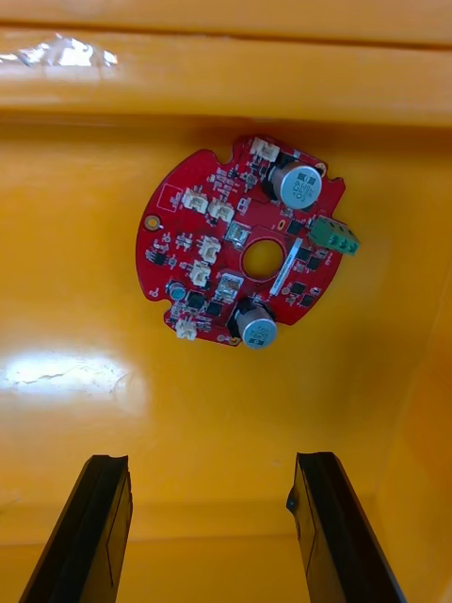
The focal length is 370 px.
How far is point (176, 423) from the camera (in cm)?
20.9
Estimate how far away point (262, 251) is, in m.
0.16
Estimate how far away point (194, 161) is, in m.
0.14
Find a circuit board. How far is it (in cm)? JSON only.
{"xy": [243, 244], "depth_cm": 15.3}
